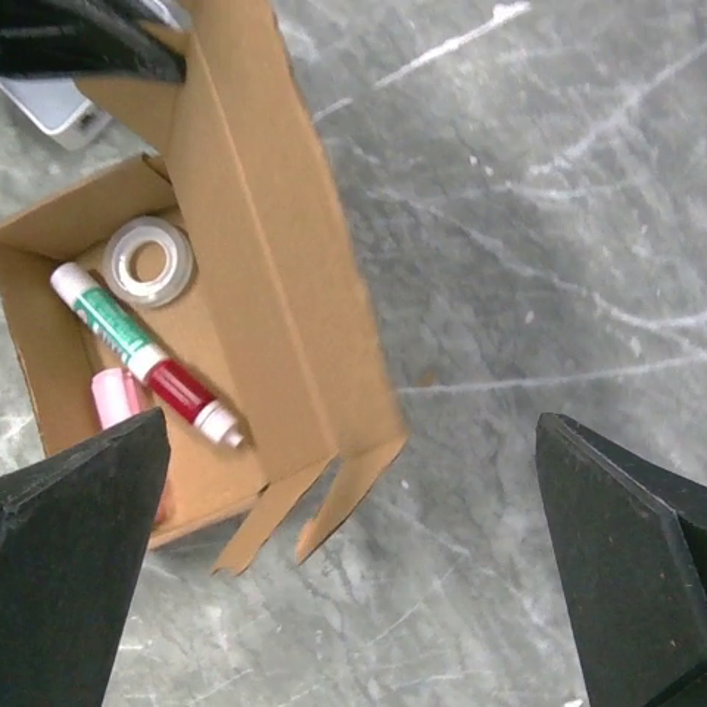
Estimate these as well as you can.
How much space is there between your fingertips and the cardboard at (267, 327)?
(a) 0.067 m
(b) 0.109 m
(b) 0.109 m
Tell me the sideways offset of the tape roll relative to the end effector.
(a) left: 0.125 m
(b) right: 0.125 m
(a) left: 0.125 m
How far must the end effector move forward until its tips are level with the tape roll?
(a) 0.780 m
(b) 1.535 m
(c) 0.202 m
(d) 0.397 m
(c) 0.202 m
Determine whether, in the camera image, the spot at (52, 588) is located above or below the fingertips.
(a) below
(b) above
(a) below
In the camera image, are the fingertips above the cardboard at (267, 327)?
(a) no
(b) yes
(a) no
